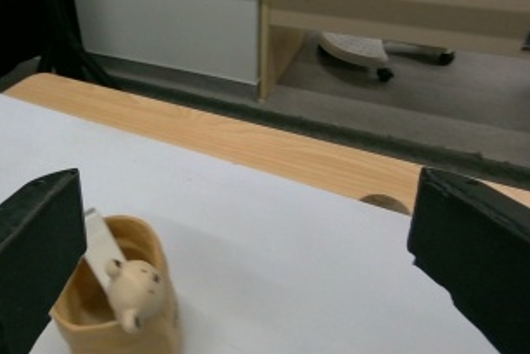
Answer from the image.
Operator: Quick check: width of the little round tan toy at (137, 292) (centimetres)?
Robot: Just about 2.7 cm.
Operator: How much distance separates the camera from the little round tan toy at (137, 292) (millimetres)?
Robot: About 176 mm.
